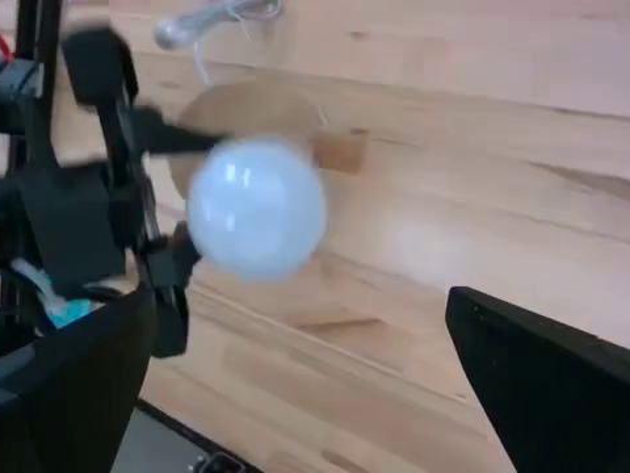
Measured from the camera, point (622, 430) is 7 cm away.
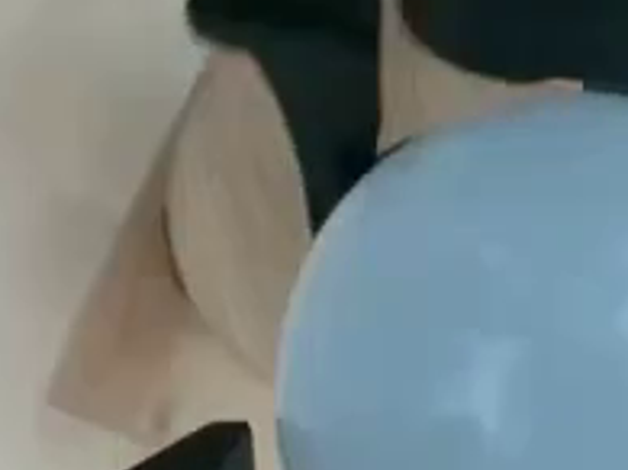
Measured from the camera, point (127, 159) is 41 cm away.
